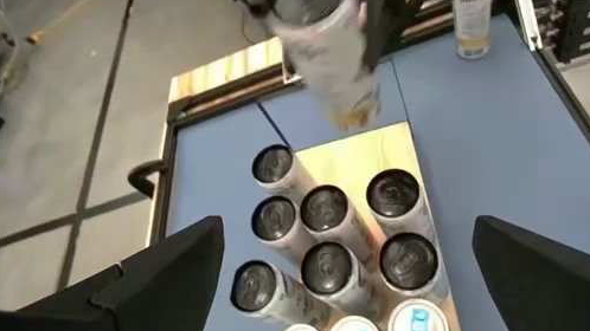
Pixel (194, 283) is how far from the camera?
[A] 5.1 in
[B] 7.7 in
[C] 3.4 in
[C]
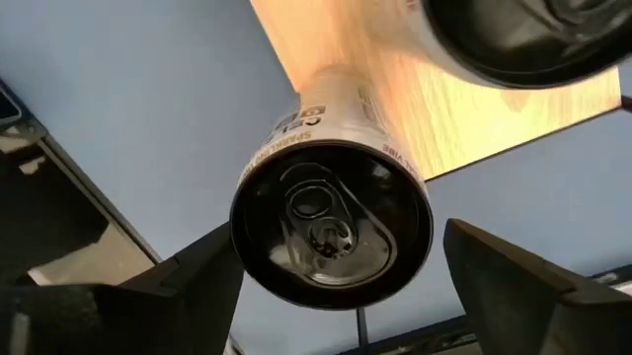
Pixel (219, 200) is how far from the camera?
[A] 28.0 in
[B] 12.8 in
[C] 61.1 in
[B]
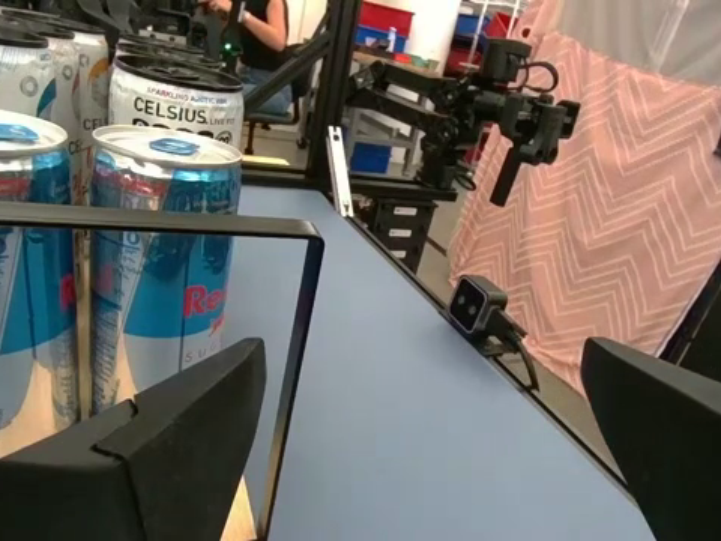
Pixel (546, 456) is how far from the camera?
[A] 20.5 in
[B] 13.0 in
[B]
